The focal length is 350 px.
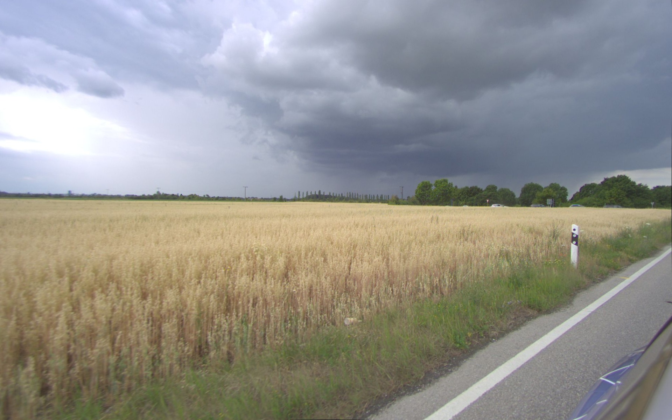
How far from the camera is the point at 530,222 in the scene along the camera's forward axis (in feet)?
37.2

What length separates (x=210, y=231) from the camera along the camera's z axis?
671cm

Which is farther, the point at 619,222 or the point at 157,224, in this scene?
the point at 619,222

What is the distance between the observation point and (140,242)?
17.6 feet

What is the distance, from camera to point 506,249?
8.63 m

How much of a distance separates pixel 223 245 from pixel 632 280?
26.0 ft

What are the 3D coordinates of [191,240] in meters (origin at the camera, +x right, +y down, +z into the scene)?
(-2.17, 0.52, 5.40)

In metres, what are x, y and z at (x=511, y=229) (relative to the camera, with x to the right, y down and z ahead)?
(5.69, 0.70, 11.01)

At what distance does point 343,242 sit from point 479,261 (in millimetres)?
2853

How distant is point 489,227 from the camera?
33.4 feet

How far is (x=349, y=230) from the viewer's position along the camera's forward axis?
785cm

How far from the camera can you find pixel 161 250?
15.3 feet

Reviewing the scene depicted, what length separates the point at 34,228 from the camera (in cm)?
728

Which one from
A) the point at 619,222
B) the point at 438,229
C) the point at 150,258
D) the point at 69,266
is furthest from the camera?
the point at 619,222

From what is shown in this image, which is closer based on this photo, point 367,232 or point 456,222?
point 367,232

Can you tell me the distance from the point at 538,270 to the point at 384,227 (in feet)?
11.3

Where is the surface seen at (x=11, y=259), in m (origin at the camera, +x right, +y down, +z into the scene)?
(-3.37, 0.54, 3.66)

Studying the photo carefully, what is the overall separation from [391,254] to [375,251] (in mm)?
346

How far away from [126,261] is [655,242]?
16369 mm

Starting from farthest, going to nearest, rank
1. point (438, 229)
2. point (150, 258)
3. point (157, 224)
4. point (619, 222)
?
point (619, 222) > point (438, 229) > point (157, 224) > point (150, 258)

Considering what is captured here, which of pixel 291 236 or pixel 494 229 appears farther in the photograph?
pixel 494 229

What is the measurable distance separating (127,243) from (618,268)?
1051 centimetres

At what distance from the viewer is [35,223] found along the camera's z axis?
7818mm
